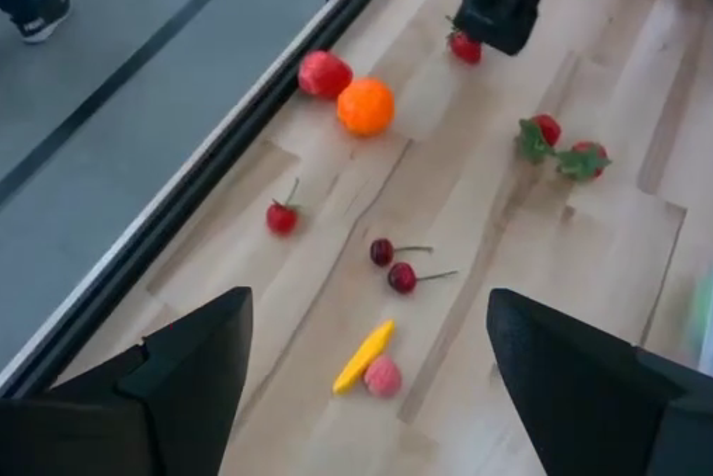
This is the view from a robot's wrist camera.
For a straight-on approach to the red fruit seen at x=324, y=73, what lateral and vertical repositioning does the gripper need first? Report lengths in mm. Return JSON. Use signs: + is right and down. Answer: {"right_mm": -17, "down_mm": -46}
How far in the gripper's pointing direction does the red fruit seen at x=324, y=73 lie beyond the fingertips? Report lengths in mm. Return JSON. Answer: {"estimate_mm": 347}
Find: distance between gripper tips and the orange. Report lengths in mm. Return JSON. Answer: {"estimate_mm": 319}
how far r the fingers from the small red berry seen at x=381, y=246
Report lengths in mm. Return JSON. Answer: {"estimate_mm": 248}
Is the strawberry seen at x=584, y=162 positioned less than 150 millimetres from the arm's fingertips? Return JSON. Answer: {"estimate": false}
